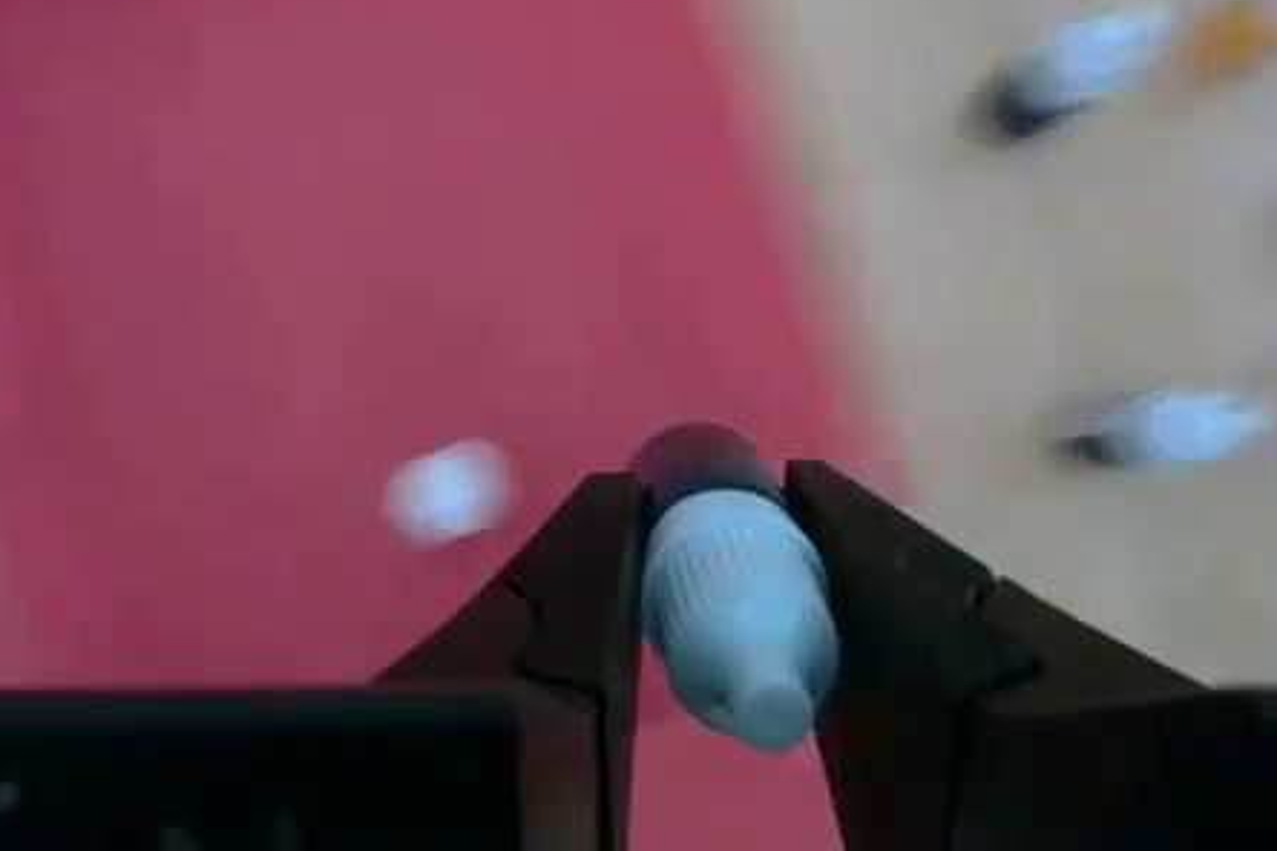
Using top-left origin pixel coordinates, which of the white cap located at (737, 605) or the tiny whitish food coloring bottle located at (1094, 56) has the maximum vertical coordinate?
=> the white cap
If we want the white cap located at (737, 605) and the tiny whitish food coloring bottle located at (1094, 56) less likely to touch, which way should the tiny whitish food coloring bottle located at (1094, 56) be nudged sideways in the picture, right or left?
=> right
